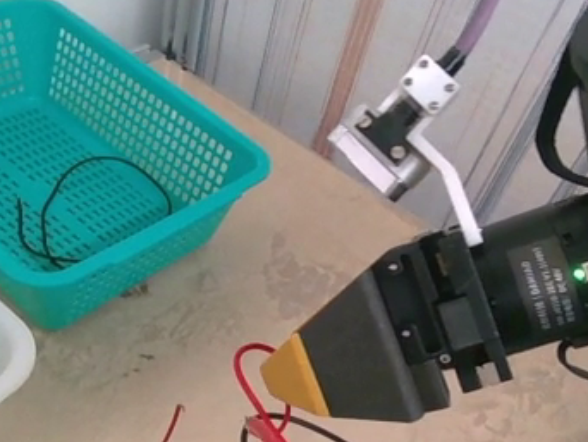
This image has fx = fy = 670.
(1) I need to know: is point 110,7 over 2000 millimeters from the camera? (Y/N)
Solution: N
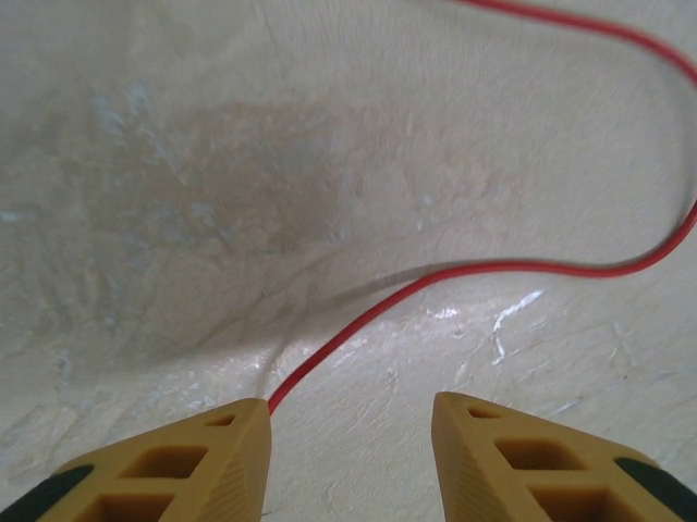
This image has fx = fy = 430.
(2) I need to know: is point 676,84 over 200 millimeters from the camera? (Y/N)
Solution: N
